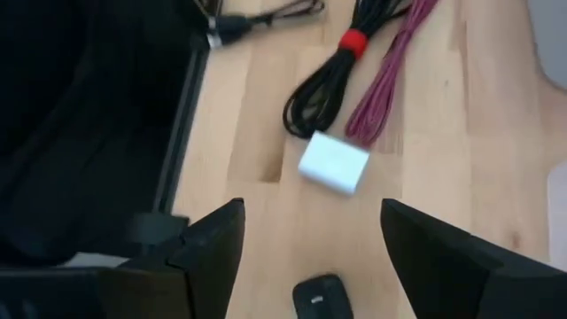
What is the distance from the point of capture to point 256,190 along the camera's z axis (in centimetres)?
23.2

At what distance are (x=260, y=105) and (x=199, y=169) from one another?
0.249ft

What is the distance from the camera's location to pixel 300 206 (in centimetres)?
22.2

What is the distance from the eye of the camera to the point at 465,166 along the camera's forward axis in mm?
205

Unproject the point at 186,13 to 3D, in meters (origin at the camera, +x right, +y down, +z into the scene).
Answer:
(-0.089, -0.132, 0.258)

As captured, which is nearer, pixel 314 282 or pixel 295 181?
pixel 314 282

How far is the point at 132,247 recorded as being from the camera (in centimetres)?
24.1

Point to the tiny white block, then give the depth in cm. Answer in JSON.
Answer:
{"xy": [334, 163], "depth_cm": 20.5}

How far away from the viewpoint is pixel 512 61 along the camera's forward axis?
8.53 inches

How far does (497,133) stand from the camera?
206 mm

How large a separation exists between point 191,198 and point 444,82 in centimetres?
22.3

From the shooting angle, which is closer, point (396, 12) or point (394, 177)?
point (394, 177)

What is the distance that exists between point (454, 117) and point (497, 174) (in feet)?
0.162

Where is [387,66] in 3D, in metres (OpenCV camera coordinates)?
(0.084, -0.076, 0.233)

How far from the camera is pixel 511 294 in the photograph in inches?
1.99

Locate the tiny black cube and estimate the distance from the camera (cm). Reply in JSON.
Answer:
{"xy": [320, 297], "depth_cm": 17.6}

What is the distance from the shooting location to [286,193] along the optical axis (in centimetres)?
22.6

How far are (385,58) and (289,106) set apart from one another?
8.9cm

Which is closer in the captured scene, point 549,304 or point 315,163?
point 549,304
